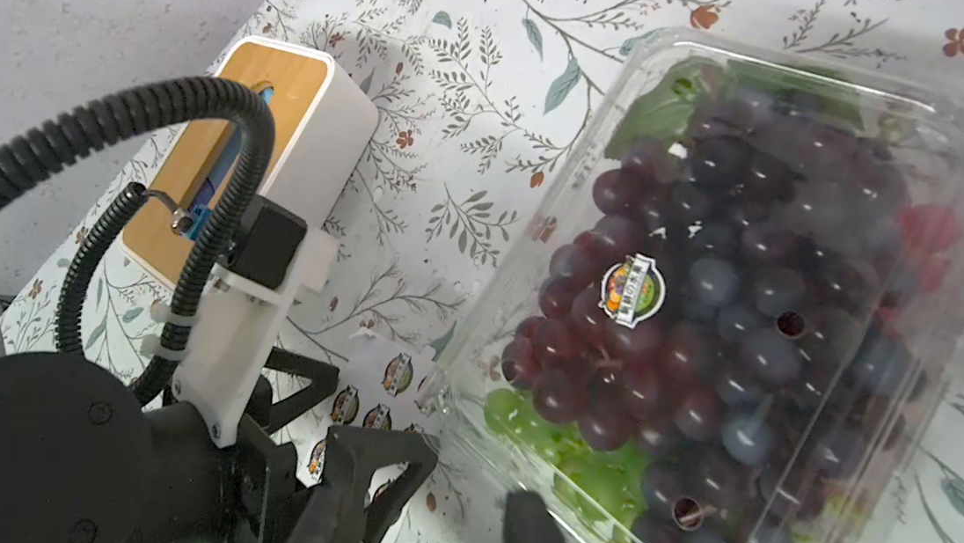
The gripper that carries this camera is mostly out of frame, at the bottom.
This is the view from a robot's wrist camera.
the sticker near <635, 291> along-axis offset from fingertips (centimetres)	11.1
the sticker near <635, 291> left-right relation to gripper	right
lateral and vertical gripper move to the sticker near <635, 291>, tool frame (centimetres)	right by 7.3, down by 3.6
